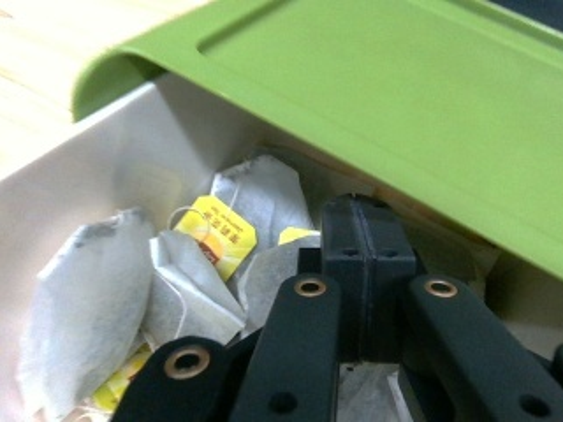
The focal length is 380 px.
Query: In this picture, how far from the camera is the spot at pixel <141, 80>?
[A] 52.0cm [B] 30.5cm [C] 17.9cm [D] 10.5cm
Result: D
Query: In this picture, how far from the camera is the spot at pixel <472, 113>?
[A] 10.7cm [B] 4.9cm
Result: A
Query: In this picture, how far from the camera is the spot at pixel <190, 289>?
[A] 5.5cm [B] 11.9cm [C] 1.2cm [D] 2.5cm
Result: B
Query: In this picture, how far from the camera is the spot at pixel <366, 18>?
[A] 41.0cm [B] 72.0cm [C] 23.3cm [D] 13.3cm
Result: D
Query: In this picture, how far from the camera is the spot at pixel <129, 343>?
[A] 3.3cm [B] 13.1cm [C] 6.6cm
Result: B
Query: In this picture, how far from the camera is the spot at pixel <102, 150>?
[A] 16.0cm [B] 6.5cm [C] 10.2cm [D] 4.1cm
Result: C
